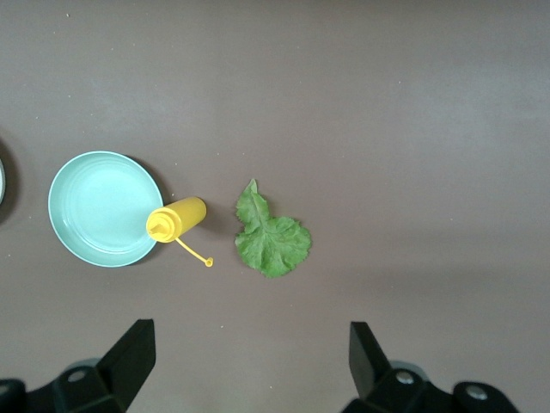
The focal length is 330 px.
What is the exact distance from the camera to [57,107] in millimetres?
558

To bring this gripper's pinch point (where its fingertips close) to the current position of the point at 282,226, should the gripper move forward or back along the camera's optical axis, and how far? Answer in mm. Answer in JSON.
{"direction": "forward", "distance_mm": 403}

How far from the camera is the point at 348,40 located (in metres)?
0.523

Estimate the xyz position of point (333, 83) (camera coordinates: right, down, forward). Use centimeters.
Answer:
(9.0, -20.1, 53.4)

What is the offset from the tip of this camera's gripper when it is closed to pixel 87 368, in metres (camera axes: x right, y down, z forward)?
(-0.059, 0.000, -0.042)

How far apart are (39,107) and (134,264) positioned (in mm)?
312

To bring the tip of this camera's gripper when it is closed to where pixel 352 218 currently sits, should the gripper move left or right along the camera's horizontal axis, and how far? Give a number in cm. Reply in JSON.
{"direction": "right", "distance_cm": 14.0}

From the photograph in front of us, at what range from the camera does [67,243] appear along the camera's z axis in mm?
572

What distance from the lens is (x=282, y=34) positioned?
0.525 m

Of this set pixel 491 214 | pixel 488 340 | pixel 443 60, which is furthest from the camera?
pixel 488 340

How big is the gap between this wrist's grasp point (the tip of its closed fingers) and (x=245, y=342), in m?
0.491

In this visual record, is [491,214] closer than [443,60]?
No

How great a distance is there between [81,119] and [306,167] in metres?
0.390

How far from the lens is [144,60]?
1.771 feet

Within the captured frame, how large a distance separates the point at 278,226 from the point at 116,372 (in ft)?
1.499

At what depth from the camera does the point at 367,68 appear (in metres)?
0.529

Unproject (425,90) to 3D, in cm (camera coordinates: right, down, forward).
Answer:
(23.9, -18.8, 53.1)

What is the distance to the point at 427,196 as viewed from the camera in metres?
0.558

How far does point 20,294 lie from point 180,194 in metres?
0.365

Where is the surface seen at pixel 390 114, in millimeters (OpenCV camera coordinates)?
(185, -151, 539)

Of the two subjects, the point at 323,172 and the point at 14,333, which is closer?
the point at 323,172

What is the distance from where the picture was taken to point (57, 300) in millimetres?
615

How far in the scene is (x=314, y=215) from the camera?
57.1cm

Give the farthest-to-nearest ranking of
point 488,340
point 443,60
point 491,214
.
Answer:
1. point 488,340
2. point 491,214
3. point 443,60

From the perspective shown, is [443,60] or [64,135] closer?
[443,60]

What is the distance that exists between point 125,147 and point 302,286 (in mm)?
390

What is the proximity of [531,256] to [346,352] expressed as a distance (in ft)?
1.188
